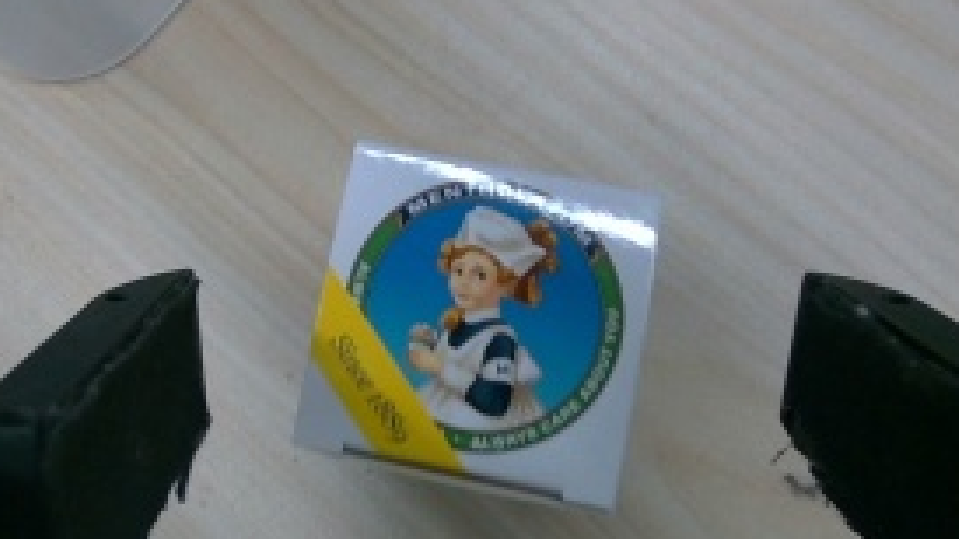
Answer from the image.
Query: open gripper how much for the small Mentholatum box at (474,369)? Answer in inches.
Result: approximately 2.1 in
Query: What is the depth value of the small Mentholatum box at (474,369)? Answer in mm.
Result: approximately 125 mm
